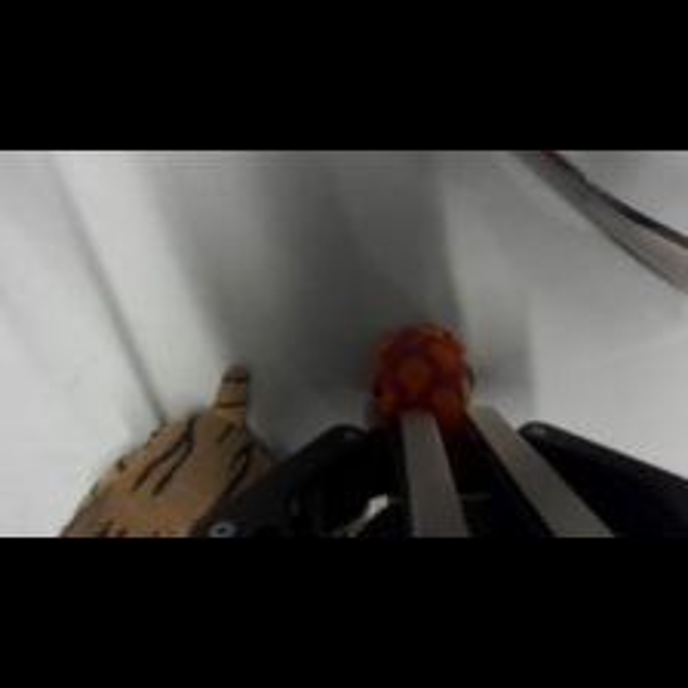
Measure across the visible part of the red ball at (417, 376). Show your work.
True span ≈ 3.4 cm
Edges: (371, 367), (468, 387)
Span in the image = √((468 - 371)² + (387 - 367)²) = 99 px
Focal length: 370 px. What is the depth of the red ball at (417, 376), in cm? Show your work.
Depth = focal length · true span / span in the image = 370 · 3.4 / 99 = 12.7 cm
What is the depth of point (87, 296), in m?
0.152
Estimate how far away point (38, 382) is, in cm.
16.1
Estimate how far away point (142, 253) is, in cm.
14.9
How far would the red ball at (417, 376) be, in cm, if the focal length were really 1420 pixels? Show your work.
Depth = focal length · true span / span in the image = 1420 · 3.4 / 99 = 48.8 cm
